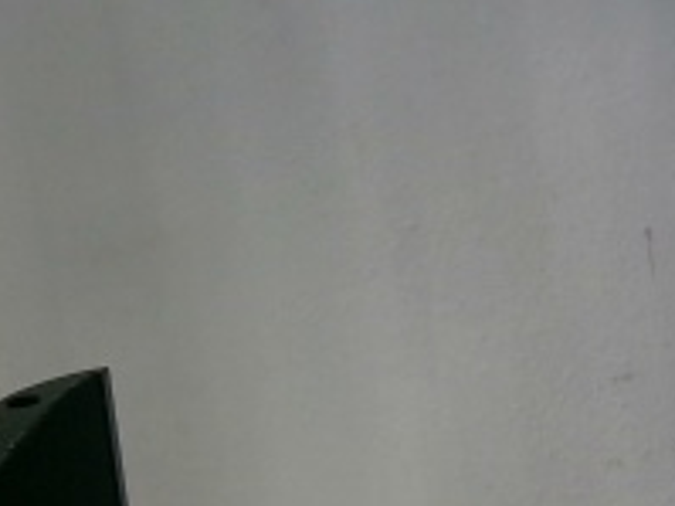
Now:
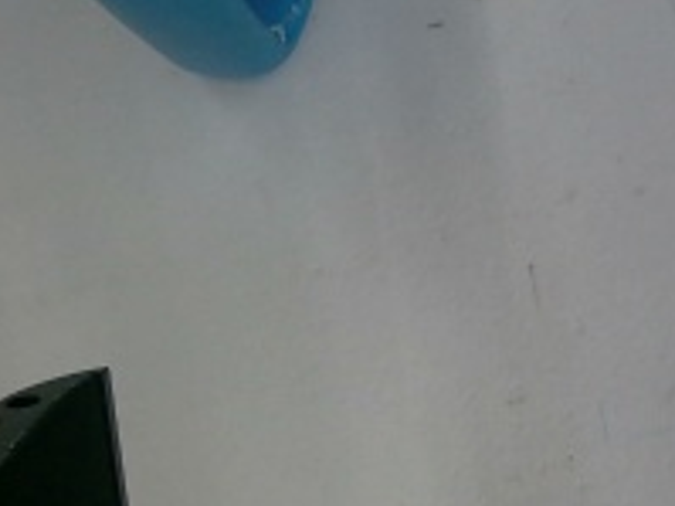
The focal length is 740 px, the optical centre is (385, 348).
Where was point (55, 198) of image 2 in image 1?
[135, 144]
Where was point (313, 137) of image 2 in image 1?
[414, 83]
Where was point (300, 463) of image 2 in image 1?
[384, 436]
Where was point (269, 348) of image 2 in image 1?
[356, 311]
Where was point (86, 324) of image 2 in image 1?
[162, 280]
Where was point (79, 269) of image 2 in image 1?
[157, 221]
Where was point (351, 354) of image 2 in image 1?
[444, 321]
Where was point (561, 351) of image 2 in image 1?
out of view
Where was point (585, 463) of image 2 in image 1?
out of view
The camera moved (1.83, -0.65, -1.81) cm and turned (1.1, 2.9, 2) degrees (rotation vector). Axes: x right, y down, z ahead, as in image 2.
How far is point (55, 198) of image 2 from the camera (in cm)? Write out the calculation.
In image 1: (135, 144)
Lens distortion: small
Without the rotation = (135, 144) rotated by (-1.1, -2.9, -2) degrees = (87, 165)
Disparity in y = 165 - 198 = -33 px
Pixels from centre = 165 - 348 = -183 px
Depth = (focal length * move down - pixels from centre * move ahead) / disparity = (740 * (-0.65) - (-183) * (-1.81)) / (-33) = (-481 - 331.23) / (-33) = -812.23 / (-33) = 24.6 cm
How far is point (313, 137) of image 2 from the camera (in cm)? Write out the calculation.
In image 1: (414, 83)
Lens distortion: small
Without the rotation = (414, 83) rotated by (-1.1, -2.9, -2) degrees = (368, 99)
Disparity in x = 368 - 313 = 55 px
Pixels from centre = 368 - 385 = -17 px
Depth = (focal length * move right - pixels from centre * move ahead) / disparity = (740 * 1.83 - (-17) * (-1.81)) / 55 = (1354.2 - 30.77) / 55 = 1323.43 / 55 = 24.1 cm
